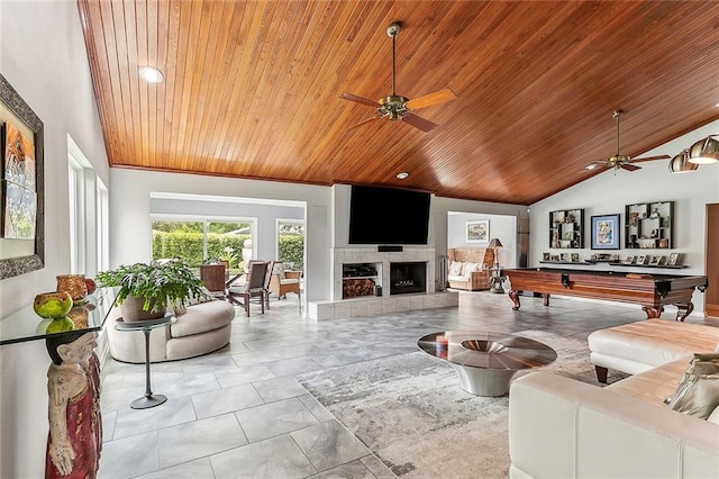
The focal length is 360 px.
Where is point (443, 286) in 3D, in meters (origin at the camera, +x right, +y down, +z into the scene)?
(1.87, 1.04, 8.10)

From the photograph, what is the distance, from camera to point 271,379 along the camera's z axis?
3.50m

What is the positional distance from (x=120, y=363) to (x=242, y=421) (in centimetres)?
219

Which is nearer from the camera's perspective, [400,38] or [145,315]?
[145,315]

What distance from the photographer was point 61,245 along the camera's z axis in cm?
224

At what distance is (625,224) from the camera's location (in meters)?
7.73

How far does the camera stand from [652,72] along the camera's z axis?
454 centimetres

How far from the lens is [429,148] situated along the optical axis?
5.78 m

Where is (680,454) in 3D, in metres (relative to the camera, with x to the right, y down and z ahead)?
(1.06, 0.71, 1.20)

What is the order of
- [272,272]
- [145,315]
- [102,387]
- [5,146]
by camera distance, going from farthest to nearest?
[272,272] → [102,387] → [145,315] → [5,146]

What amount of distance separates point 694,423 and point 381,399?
84.4 inches

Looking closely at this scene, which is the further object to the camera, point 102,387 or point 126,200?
point 126,200

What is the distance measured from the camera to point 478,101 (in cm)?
465

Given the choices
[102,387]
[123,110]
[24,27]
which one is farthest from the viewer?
[123,110]

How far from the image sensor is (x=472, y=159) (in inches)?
253

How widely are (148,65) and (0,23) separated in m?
2.41

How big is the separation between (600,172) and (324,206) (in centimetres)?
631

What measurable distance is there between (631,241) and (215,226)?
958cm

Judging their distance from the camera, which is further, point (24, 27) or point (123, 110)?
point (123, 110)

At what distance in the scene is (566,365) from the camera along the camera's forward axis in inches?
153

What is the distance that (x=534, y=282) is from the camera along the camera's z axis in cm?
677

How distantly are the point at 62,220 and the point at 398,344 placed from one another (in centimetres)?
372

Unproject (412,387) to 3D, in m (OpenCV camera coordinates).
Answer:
(0.49, 1.35, 3.30)
